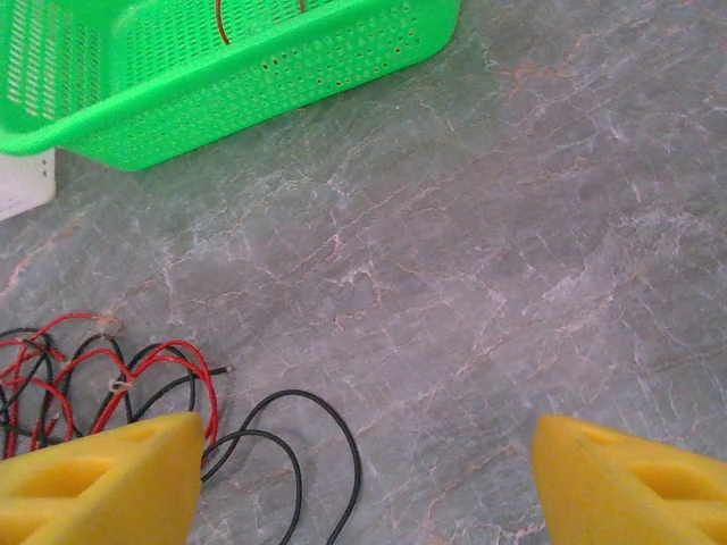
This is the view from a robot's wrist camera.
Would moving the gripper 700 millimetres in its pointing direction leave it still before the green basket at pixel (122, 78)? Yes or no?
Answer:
No.
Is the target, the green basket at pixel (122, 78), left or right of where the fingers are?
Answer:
Left.
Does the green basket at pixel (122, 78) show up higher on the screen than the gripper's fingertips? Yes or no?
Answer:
Yes.
